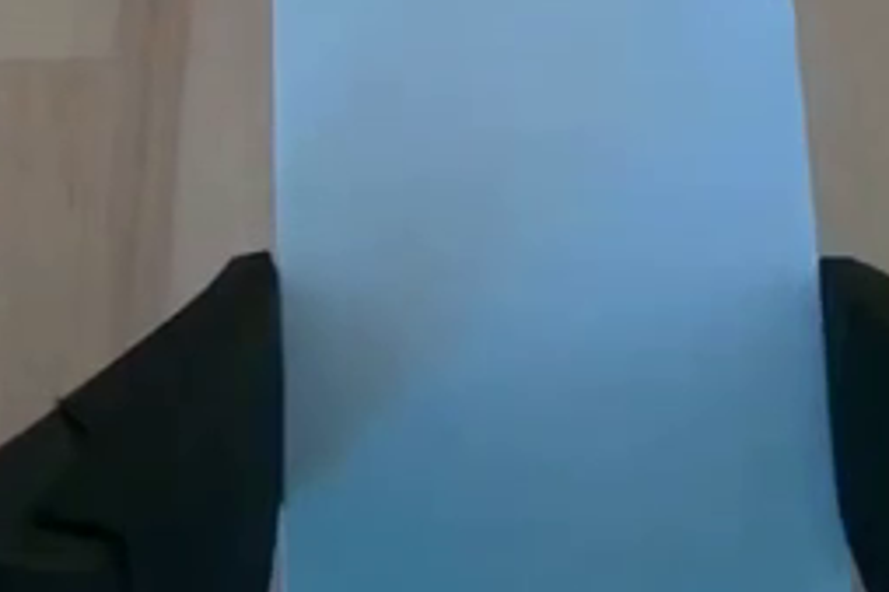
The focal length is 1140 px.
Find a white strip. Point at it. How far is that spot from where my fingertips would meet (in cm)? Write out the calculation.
Where the fingertips would meet: pixel (557, 331), depth: about 10.9 cm
White strip: pixel (565, 537), depth: about 9.2 cm
Ahead = object depth - fingertip depth = 9.2 - 10.9 = -1.7 cm
Right of the fingertips: about -0.1 cm
Down from the fingertips: about 1.4 cm
Straight-line distance = sqrt(ahead^2 + right^2 + down^2) = sqrt((-1.7)^2 + (-0.1)^2 + 1.4^2) = 2.2 cm
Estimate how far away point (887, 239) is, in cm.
11.5
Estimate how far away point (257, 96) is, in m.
0.117
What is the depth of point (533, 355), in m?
0.095
